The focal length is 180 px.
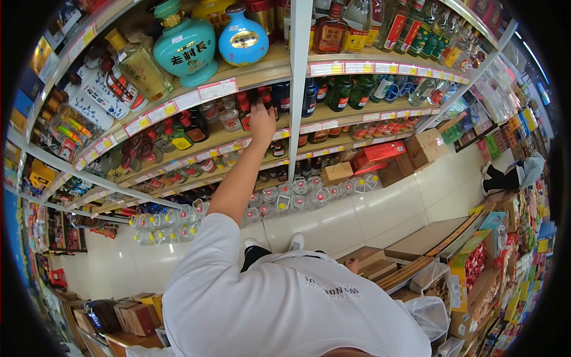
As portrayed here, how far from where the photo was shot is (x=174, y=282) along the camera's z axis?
0.561ft

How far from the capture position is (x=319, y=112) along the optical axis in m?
0.671

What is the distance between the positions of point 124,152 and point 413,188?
7.819 feet

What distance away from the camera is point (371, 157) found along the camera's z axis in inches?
42.04

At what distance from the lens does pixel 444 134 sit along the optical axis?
166.7 centimetres

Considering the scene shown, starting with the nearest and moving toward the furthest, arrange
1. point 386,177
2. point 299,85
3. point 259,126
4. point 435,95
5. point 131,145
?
point 299,85 → point 259,126 → point 131,145 → point 435,95 → point 386,177

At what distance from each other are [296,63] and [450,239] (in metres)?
1.282

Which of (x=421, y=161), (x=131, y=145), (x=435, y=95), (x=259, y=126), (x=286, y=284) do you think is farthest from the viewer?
(x=421, y=161)

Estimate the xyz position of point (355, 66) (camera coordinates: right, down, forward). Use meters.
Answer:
(0.188, -0.298, 0.386)

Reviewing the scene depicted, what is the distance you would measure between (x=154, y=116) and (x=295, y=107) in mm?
396

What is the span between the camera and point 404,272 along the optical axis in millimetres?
739

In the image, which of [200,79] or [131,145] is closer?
[200,79]

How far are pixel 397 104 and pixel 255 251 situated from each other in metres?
1.048

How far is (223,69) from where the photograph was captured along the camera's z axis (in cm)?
36.9

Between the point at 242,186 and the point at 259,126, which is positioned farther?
the point at 259,126

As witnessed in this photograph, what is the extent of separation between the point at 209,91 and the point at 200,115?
283 mm

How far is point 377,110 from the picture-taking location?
685mm

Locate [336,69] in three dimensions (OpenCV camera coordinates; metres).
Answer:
(0.131, -0.276, 0.387)

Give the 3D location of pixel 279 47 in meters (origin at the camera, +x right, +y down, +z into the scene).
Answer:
(-0.011, -0.345, 0.386)

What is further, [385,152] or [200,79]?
[385,152]

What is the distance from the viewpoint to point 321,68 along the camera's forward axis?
379mm

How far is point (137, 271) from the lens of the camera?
4.624 ft

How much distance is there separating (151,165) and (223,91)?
0.518 m
